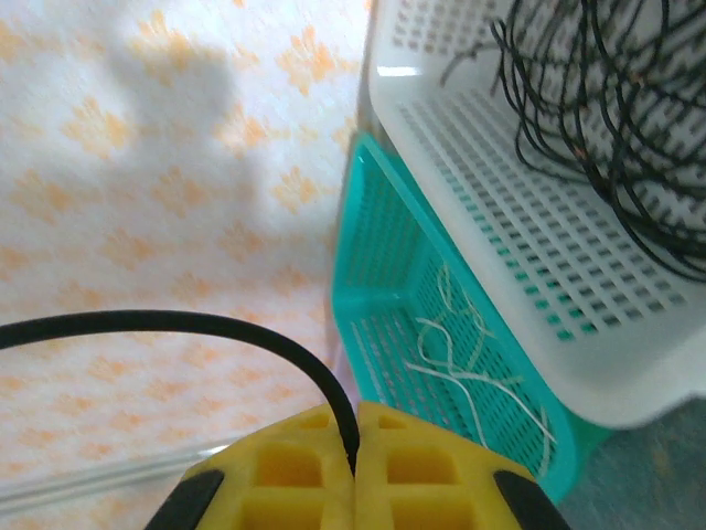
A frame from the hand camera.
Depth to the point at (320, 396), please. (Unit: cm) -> ~82.0 centimeters.
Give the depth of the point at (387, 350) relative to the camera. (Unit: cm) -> ~52.3 centimeters.
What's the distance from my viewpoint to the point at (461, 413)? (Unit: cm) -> ~46.2 centimeters.
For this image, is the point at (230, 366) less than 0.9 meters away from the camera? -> Yes.
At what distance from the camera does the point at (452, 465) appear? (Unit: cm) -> ~6.7 centimeters.
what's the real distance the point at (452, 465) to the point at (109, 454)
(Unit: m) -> ~0.857 meters.
